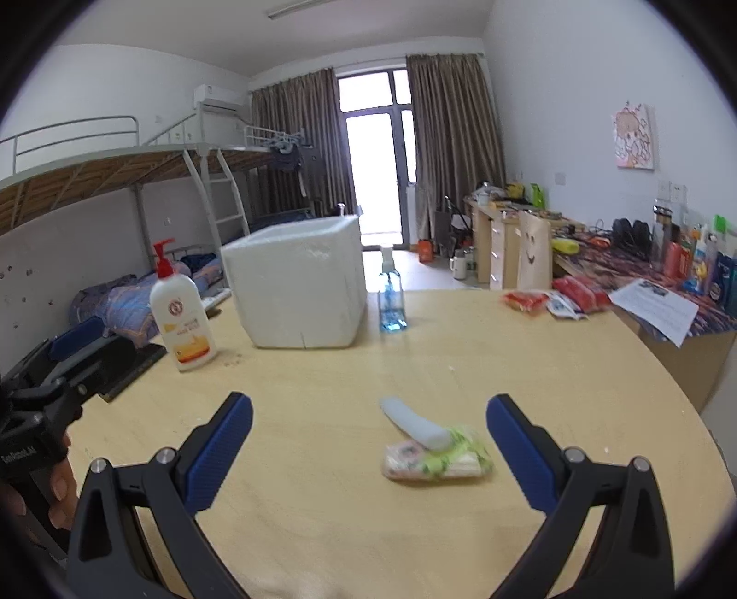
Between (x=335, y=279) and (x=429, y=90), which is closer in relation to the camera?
(x=335, y=279)

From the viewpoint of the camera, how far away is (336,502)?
186 mm

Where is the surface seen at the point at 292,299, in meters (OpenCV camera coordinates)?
(-0.099, -0.019, 0.361)

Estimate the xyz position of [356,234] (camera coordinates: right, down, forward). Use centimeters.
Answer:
(-1.9, -12.5, 43.6)

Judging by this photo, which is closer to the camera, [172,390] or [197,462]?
[197,462]

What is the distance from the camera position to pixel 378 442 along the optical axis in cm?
23.9

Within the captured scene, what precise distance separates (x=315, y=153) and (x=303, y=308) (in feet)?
11.539

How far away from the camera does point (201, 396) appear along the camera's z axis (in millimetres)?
311

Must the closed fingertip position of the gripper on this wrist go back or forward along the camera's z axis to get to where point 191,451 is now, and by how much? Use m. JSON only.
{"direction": "back", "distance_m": 0.063}

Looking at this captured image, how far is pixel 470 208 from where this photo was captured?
114.31 inches

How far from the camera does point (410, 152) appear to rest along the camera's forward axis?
3197 mm

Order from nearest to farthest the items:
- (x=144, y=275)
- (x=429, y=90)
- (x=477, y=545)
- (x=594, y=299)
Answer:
(x=477, y=545) < (x=594, y=299) < (x=144, y=275) < (x=429, y=90)

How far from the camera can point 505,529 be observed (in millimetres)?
141

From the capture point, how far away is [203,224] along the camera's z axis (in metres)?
2.721

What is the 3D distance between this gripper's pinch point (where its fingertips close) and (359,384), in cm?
19.5

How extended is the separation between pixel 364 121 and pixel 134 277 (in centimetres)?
325.6

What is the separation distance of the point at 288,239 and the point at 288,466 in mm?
251

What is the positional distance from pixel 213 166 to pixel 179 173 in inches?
14.97

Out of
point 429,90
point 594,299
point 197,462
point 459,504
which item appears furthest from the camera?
point 429,90

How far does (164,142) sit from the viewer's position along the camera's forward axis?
181.0 centimetres

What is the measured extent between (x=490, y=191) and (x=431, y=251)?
0.989 meters

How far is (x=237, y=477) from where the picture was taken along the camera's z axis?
20.5 centimetres

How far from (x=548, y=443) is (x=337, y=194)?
381.3 centimetres

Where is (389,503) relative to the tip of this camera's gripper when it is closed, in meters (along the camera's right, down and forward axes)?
(0.015, 0.109, 0.052)

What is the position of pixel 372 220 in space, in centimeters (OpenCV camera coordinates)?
(5.6, -127.0, 372.2)

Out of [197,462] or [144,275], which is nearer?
[197,462]

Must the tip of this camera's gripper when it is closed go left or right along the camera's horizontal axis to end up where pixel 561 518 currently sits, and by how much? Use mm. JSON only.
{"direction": "right", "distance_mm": 44}
